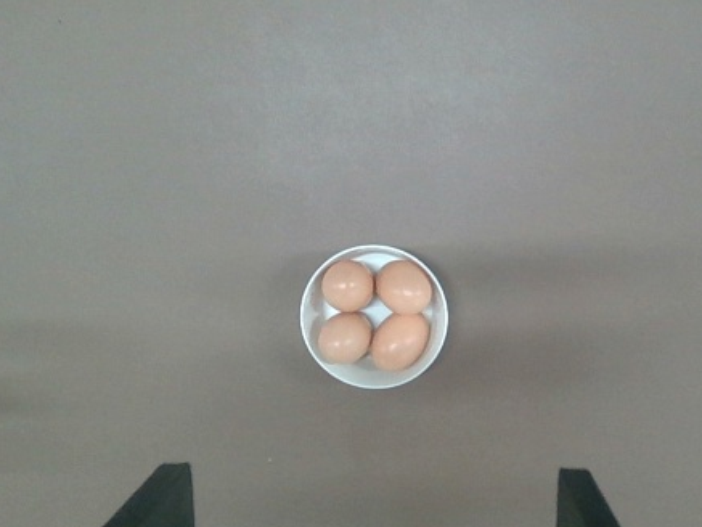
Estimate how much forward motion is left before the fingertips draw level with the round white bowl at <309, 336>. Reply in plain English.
The forward distance from the fingertips along the gripper's pointing direction to the round white bowl at <309, 336> is 33.9 cm.
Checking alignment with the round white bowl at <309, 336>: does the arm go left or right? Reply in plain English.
From the hand's current position, the round white bowl at <309, 336> is to the left.
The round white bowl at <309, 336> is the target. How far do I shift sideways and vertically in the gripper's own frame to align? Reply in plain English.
Aligning the claw with the round white bowl at <309, 336> in the tool frame takes 7.7 cm left and 4.3 cm down.
